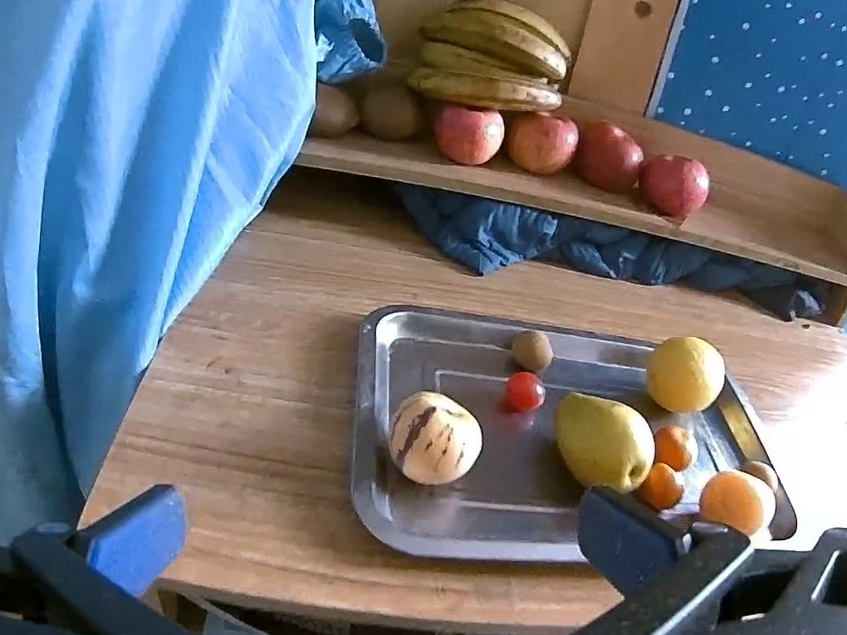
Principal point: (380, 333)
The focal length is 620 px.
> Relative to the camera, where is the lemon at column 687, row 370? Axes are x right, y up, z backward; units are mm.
(211, -18, -389)
